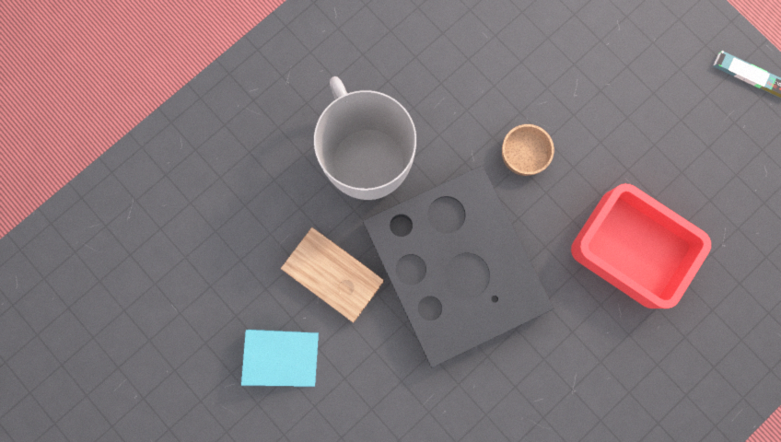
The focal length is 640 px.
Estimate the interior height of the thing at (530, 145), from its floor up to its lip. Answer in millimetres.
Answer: roughly 14 mm
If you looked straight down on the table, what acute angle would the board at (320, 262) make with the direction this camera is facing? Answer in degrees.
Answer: roughly 54 degrees
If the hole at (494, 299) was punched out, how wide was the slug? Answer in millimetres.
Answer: roughly 7 mm
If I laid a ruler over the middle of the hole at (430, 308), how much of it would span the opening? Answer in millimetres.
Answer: roughly 24 mm
